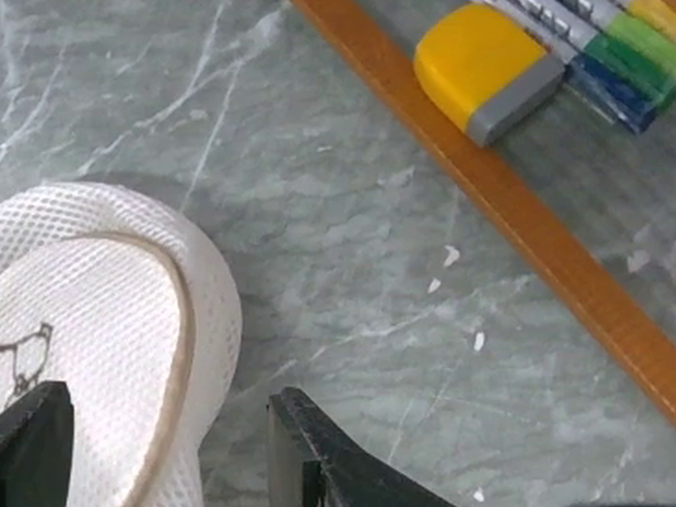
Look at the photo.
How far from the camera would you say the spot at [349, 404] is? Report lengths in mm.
I'd say 370 mm.

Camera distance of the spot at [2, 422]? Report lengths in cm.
It's about 11.9 cm away.

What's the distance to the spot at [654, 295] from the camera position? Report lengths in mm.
Roughly 366 mm from the viewpoint.

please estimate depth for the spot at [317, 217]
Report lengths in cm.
Approximately 39.0 cm.

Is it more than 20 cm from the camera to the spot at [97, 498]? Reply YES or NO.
YES

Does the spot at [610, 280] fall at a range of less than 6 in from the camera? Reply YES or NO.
NO

